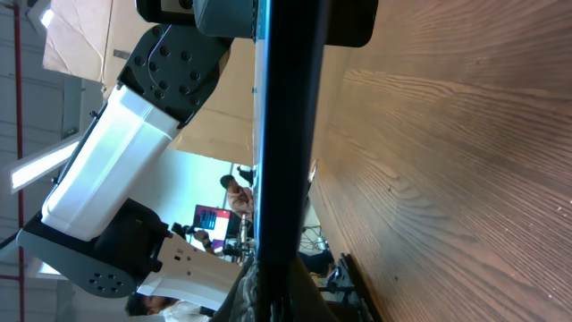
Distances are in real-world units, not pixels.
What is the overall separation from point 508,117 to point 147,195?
3695 millimetres

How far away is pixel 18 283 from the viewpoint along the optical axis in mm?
3131

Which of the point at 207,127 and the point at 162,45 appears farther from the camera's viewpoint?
the point at 207,127

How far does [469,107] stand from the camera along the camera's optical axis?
0.361m

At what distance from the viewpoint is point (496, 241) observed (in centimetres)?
29.2

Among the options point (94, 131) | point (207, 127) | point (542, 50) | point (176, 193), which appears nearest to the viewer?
point (94, 131)

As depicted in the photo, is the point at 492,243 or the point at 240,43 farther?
the point at 240,43

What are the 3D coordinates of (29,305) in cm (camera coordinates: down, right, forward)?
(165.1, -287.7, 325.4)

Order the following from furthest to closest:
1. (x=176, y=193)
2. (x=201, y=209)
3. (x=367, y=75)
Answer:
(x=176, y=193) > (x=201, y=209) > (x=367, y=75)

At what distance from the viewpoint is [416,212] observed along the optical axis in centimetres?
41.9

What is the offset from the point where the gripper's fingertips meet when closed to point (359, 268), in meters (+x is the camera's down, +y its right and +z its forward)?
(0.172, 0.145, 0.452)

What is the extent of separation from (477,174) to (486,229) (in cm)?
6.2

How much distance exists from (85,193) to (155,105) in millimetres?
113

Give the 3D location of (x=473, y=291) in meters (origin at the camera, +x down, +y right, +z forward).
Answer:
(0.140, 0.202, 0.306)

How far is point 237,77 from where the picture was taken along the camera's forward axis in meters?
0.867

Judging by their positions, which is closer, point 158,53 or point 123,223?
point 158,53

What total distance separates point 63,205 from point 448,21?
546 mm

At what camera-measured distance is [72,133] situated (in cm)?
298.7

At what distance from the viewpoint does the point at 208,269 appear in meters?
0.362

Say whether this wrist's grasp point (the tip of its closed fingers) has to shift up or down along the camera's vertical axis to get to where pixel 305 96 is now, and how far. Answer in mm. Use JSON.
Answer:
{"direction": "up", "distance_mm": 47}

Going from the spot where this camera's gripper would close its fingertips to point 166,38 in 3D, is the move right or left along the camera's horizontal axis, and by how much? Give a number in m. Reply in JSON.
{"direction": "left", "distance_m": 0.082}

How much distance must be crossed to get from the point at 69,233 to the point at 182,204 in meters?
3.414

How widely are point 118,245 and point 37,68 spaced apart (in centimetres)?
343.3

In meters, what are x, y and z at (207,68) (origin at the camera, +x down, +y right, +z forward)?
(-0.066, -0.055, 0.211)

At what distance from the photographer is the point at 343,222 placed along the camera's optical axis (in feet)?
2.149

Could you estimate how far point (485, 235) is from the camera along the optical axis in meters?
0.304

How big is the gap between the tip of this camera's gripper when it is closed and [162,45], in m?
0.181
